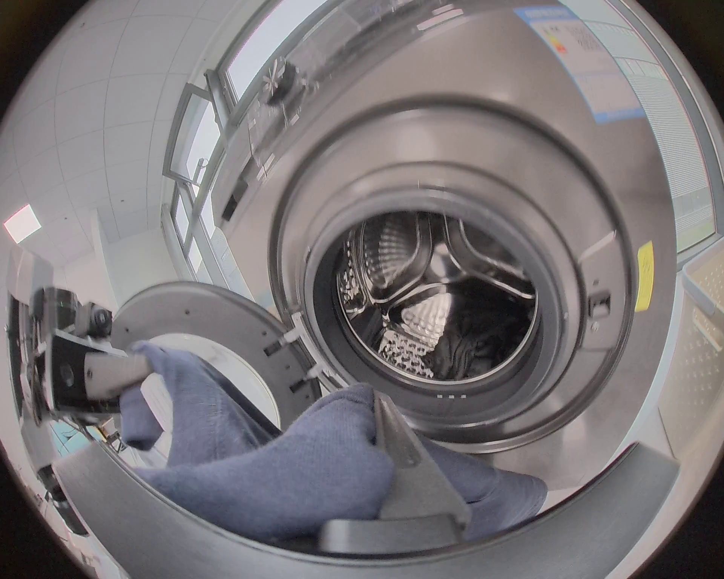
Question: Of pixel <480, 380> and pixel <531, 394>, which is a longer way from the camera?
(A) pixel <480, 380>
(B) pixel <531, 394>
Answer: A

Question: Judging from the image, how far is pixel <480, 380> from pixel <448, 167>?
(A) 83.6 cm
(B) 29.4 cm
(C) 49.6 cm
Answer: B

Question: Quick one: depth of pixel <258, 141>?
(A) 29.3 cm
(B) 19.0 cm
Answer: B

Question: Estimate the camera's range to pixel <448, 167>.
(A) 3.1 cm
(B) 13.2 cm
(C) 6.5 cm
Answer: B

